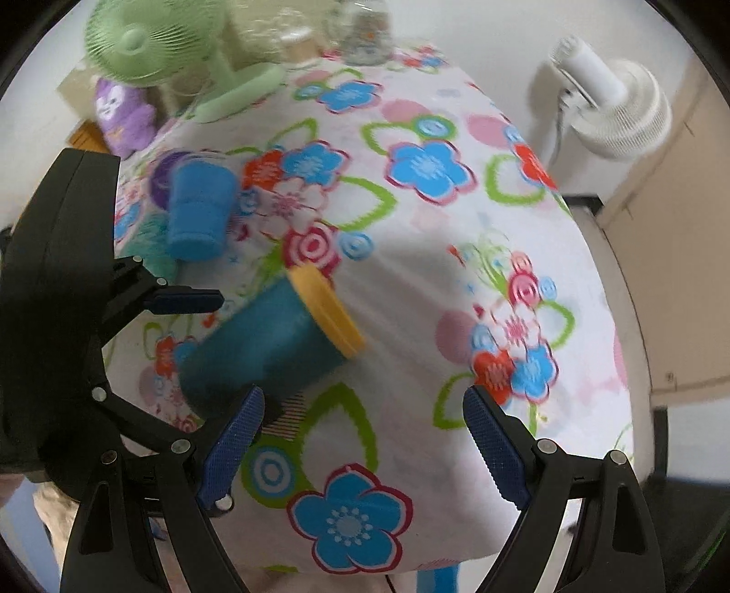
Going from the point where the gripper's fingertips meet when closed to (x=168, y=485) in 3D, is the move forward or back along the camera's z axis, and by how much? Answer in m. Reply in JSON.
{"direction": "back", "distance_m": 0.078}

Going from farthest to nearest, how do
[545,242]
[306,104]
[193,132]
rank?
[193,132], [306,104], [545,242]

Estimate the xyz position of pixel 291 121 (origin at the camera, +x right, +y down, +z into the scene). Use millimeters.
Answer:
(-88, -236, 281)

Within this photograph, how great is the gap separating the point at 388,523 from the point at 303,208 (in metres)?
0.257

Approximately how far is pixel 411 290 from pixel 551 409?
135 millimetres

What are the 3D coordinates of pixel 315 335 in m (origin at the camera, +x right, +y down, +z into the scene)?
(-0.022, 0.011, 0.134)

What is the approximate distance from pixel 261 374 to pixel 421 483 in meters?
0.123

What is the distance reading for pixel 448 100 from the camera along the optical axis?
26.0 centimetres

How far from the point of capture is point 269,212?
0.236m

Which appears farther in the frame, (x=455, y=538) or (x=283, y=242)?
(x=283, y=242)

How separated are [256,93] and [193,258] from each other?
0.308 metres

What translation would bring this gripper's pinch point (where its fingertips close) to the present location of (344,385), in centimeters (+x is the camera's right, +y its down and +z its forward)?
(-1.3, 1.3, 5.4)

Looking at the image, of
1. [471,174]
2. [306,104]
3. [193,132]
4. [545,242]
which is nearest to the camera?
[545,242]

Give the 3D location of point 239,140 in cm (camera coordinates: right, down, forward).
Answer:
(-15.9, -22.2, 28.7)

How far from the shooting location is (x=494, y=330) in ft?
0.588

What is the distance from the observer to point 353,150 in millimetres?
246

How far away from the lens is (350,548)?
0.484 feet

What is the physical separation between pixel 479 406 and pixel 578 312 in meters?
0.148

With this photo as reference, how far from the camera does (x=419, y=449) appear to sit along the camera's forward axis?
164 millimetres

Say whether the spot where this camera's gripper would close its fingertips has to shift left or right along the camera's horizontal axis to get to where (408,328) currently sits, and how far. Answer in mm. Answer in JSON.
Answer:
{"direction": "right", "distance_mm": 30}

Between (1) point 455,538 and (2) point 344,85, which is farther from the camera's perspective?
(2) point 344,85

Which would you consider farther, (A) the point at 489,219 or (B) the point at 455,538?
(A) the point at 489,219

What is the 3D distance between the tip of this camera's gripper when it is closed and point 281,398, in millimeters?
50

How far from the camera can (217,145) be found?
11.55 inches

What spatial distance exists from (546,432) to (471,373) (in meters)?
0.074

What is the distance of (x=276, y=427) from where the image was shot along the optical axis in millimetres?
181

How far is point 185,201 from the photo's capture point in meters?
0.187
